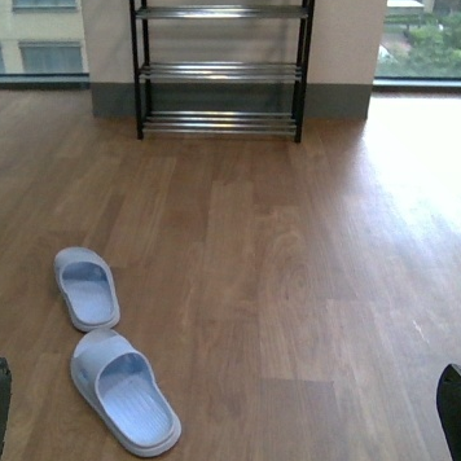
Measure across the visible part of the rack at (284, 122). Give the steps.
Actual size: about 54.4 cm
Edge pixels: (132, 43), (308, 43)
Size in pixels = 308 - 132 = 176 px
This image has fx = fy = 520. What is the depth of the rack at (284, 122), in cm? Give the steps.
Depth = focal length * actual size / size in pixels = 520 * 54.4 / 176 = 160.7 cm
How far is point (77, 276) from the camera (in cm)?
93.2
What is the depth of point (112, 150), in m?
1.536
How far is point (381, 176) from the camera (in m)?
1.384
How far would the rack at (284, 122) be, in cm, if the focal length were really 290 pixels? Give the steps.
Depth = focal length * actual size / size in pixels = 290 * 54.4 / 176 = 89.6 cm
